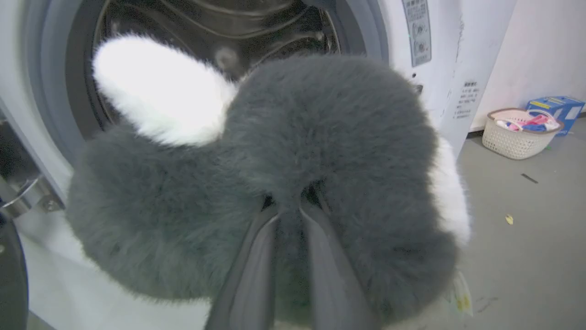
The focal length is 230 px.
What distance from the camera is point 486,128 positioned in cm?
103.5

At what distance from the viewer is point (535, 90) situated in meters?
1.074

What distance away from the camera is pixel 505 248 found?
0.616 metres

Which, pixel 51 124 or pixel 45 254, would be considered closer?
pixel 51 124

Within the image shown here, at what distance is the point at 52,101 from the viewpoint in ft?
0.584

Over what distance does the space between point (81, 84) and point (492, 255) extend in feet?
3.061

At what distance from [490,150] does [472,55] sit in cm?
110.3

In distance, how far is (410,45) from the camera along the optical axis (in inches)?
9.33

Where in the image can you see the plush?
[320,151]

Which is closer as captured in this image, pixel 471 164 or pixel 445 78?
pixel 445 78

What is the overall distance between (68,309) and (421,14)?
553mm

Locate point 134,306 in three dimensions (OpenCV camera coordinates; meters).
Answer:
(-0.219, 0.208, 0.305)

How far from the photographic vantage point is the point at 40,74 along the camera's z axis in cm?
16.6

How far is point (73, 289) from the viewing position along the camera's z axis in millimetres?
261

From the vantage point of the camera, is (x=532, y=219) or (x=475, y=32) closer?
(x=475, y=32)

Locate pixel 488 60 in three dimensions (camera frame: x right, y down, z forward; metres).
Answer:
(0.233, -0.115, 0.250)

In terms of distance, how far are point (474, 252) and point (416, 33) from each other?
675mm

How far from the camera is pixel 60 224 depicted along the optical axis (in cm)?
23.4
